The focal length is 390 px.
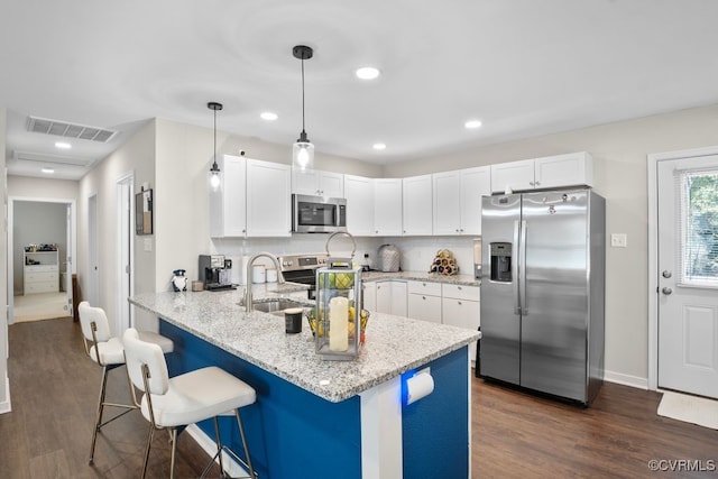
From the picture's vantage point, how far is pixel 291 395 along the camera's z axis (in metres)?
1.77

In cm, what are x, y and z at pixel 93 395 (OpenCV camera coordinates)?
(-232, 136, 339)

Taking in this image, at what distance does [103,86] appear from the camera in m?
2.73

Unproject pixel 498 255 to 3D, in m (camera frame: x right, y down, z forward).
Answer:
(1.29, 0.14, 3.57)

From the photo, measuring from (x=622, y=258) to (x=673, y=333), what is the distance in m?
0.74

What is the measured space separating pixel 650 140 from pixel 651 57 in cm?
142

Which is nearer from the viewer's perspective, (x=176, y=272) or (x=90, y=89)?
(x=90, y=89)

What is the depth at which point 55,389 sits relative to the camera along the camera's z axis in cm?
351

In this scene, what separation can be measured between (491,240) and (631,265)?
1.28m

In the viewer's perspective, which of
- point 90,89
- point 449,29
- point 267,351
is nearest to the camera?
point 267,351

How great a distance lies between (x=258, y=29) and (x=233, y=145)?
2161mm

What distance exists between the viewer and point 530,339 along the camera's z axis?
133 inches

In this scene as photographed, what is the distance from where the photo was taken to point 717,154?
3146 mm

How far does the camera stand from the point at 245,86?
8.96 feet

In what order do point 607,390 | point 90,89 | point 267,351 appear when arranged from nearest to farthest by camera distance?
point 267,351 → point 90,89 → point 607,390

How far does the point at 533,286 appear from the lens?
336 centimetres

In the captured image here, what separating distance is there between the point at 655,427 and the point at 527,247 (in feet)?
5.08

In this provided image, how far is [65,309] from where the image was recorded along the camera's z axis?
7199 millimetres

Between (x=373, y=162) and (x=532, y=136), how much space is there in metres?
2.16

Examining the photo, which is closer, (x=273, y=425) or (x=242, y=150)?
(x=273, y=425)

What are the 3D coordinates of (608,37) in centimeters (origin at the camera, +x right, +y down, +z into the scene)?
(134, -108, 208)

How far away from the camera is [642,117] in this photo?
11.4ft

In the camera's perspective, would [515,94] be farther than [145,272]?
No
